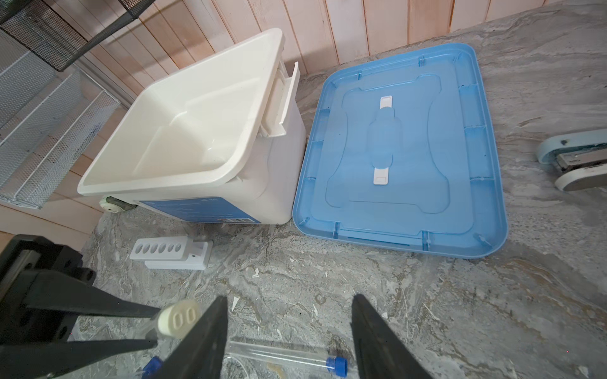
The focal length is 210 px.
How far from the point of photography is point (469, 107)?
0.970ft

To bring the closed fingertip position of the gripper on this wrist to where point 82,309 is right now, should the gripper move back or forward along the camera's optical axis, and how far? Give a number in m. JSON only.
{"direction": "forward", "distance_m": 0.048}

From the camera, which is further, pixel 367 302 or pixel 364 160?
pixel 364 160

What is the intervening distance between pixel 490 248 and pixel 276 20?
19.71 inches

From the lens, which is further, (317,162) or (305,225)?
(317,162)

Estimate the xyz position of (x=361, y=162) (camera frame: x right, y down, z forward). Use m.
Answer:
(0.113, -0.034, 0.329)

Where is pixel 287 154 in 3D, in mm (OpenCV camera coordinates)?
(-2, -43, 312)

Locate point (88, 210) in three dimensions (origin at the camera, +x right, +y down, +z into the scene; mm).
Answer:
(-622, 73, 657)

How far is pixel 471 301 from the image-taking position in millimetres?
209

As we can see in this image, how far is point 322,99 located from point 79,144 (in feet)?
2.07

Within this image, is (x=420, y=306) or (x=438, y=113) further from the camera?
(x=438, y=113)

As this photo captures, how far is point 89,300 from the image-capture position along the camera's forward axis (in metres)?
0.14

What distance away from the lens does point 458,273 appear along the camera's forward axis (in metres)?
0.22

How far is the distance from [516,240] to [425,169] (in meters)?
0.11

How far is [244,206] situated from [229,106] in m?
0.23

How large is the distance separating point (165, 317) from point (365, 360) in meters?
0.09

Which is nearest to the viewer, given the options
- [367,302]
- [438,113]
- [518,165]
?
[367,302]

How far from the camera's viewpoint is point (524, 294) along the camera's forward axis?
0.20m

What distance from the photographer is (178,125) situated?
0.47 metres

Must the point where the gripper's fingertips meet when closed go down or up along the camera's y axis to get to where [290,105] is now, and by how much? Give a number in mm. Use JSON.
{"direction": "up", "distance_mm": 132}

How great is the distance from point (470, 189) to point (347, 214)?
0.476 feet

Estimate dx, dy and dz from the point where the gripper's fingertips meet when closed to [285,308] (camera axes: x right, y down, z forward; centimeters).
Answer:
(-0.4, 10.2, 18.7)

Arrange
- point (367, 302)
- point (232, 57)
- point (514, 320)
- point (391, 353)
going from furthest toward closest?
point (232, 57) > point (514, 320) > point (367, 302) > point (391, 353)

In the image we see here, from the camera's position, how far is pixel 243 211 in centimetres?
29.8

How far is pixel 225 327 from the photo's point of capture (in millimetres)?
91

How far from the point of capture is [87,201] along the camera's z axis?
0.66m

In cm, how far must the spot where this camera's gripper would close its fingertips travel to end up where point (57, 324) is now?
19.3
